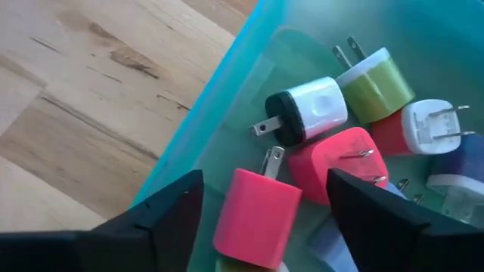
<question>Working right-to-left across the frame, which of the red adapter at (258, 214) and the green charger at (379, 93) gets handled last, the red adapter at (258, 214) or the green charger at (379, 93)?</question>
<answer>The red adapter.</answer>
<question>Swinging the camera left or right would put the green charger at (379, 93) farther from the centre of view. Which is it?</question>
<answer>Left.</answer>
